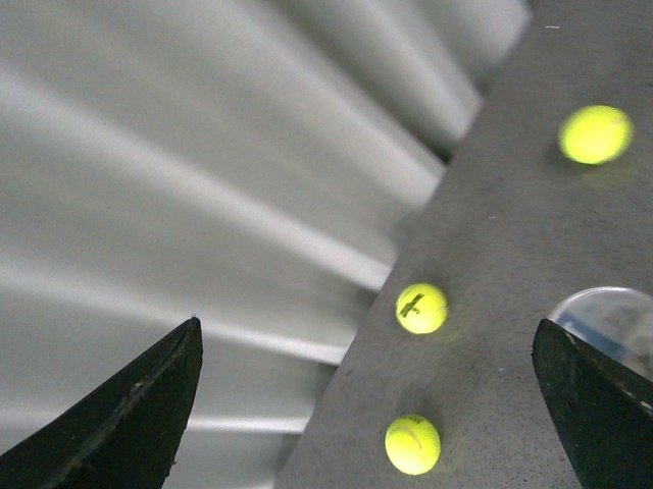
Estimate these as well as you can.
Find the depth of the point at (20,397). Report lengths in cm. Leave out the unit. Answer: 38.4
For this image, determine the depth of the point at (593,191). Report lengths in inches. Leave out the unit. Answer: 19.5
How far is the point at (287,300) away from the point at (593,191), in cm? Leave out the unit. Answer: 41.2
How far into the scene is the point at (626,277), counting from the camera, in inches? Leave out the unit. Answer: 17.3
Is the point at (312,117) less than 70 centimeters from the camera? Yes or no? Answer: yes
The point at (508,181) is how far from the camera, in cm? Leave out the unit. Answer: 58.5
